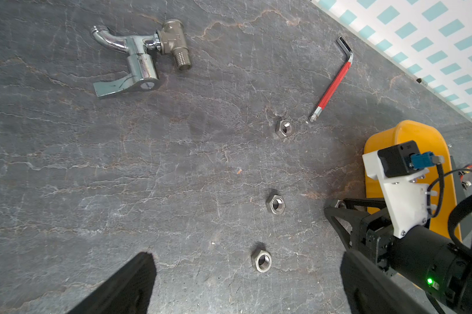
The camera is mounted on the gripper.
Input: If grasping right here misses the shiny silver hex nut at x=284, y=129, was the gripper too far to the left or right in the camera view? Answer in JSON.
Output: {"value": "left"}
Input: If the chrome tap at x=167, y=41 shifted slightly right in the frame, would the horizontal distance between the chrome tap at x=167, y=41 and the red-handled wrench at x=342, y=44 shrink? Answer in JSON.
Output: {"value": "yes"}
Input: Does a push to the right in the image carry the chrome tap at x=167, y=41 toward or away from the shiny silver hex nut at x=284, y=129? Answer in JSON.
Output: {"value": "toward"}
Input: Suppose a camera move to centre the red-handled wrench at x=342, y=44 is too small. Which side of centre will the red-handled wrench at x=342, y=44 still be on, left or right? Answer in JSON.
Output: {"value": "right"}
